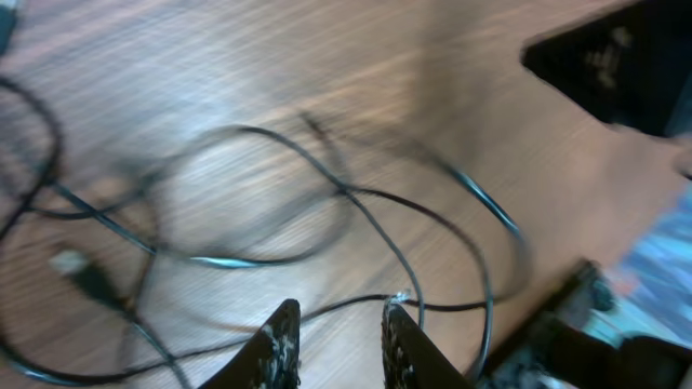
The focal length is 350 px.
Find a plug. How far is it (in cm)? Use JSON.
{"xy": [88, 276], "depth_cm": 23.1}
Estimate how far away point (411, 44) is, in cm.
33.6
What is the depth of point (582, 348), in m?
0.38
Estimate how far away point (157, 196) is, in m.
0.25
